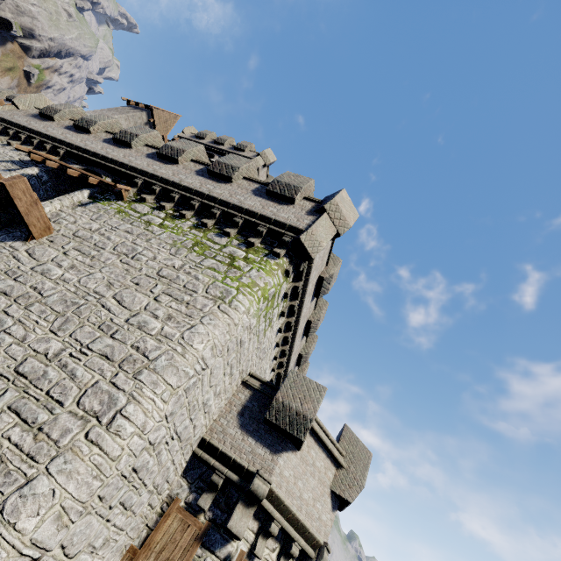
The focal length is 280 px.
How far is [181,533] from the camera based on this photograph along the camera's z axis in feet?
23.1

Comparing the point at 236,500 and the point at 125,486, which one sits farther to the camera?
the point at 236,500

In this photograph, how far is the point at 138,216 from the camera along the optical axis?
1021 centimetres

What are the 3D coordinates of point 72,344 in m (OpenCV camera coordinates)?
(-4.53, 1.38, 6.11)

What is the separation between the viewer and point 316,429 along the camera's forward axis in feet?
30.2

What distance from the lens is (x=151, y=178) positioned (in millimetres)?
11758

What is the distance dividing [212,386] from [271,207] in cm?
670

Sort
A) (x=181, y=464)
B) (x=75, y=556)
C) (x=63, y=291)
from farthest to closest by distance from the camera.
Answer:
(x=181, y=464) > (x=63, y=291) > (x=75, y=556)

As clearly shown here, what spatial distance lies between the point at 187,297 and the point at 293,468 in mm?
5981

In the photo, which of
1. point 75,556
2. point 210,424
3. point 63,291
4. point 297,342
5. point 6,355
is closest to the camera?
point 75,556

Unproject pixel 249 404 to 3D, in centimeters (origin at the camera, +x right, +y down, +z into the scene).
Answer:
(-102, 406, 919)

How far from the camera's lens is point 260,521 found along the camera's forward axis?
7.78m

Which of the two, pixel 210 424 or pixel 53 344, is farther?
pixel 210 424

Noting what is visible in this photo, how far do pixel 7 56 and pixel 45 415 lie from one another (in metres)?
105

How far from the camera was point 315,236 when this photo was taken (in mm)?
9695

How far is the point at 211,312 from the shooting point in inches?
283

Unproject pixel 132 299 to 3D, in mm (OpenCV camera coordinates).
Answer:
(-3811, 486, 7238)

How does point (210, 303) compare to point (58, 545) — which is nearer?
point (58, 545)

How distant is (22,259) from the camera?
7887 mm

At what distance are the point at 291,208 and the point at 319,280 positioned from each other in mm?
3534

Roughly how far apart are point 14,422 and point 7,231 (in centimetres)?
677

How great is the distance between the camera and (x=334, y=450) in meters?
9.58

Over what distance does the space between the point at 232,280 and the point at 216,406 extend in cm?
375
